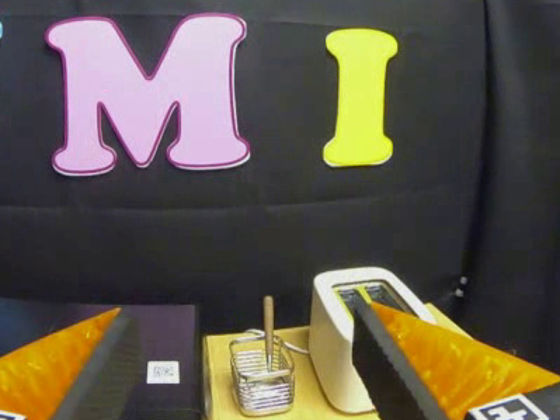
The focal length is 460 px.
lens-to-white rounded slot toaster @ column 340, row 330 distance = 53.1 cm.
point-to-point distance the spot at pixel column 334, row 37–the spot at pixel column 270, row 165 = 32.9 cm.
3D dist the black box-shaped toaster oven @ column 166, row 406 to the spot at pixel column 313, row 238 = 65.0 cm.
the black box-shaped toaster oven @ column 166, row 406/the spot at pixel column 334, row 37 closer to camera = The black box-shaped toaster oven @ column 166, row 406.
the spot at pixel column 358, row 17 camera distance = 88.2 cm.
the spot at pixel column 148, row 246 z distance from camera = 86.6 cm.
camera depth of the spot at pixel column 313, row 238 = 96.7 cm.
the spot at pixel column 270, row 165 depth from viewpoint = 89.7 cm.
